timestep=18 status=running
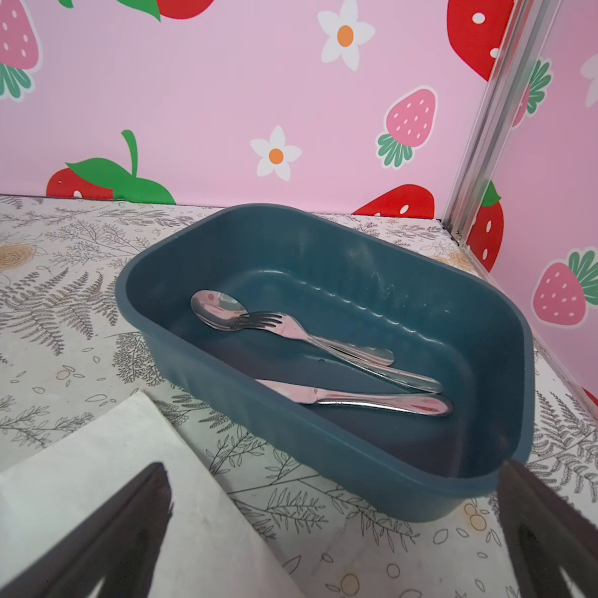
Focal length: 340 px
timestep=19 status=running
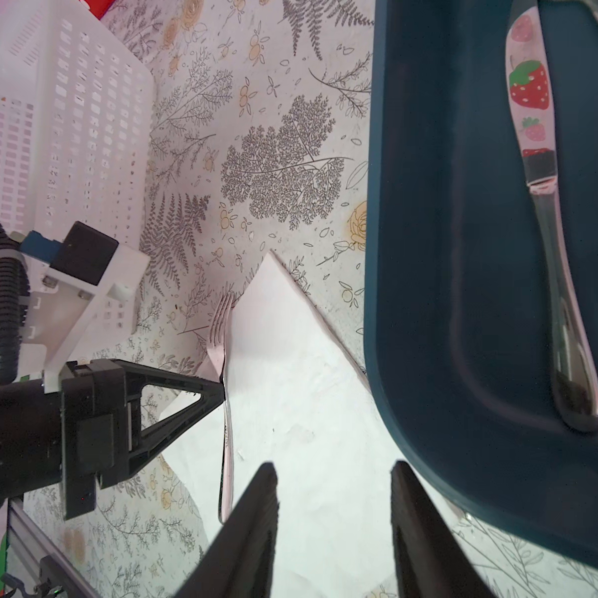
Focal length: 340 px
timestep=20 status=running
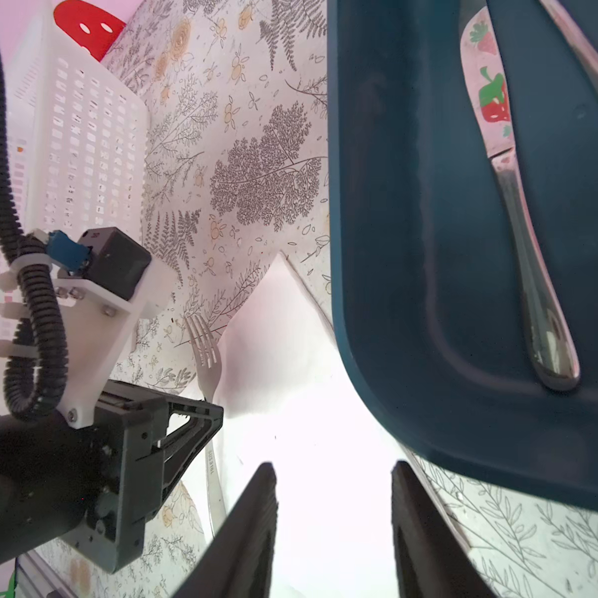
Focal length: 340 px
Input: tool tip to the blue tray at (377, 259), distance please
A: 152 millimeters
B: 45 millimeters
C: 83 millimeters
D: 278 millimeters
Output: C: 83 millimeters
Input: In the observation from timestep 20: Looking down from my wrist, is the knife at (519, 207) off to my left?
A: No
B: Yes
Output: A: No
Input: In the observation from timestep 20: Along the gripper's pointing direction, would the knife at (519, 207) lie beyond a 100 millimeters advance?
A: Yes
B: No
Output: B: No
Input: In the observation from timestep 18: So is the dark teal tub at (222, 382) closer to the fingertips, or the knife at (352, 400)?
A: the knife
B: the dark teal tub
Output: B: the dark teal tub
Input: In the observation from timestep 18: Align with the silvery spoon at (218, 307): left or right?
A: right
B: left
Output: B: left
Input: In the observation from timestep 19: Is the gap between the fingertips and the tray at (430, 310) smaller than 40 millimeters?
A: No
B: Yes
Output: A: No
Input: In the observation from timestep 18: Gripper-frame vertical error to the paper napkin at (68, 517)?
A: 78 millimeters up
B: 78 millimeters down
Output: B: 78 millimeters down
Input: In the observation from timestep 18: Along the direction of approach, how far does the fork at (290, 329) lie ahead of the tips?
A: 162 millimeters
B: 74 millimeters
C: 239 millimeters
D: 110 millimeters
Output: A: 162 millimeters
